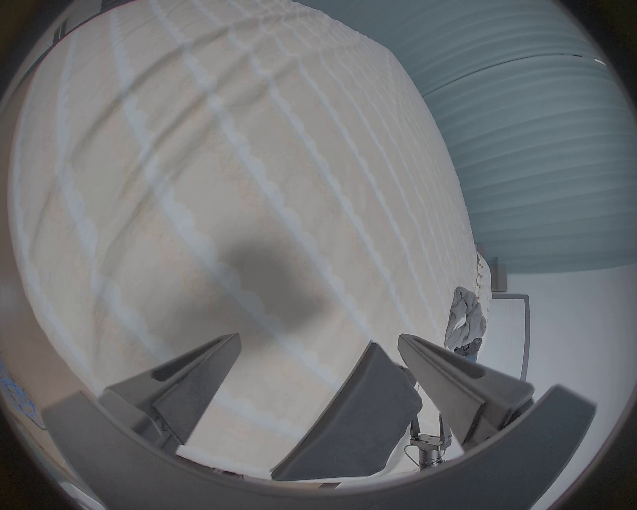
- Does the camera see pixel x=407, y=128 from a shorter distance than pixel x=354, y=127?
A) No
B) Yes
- A
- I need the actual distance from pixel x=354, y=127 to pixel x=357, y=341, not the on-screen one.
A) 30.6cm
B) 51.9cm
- A
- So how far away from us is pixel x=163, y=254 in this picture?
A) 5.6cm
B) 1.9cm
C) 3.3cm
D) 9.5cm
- D
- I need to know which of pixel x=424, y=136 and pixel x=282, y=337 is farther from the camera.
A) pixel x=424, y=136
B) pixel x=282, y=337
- A
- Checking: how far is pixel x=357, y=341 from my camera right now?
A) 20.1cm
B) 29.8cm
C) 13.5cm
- A
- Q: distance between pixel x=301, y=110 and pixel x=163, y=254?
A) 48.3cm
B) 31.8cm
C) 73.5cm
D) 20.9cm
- D
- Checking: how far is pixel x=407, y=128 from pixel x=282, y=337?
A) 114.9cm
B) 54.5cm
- B
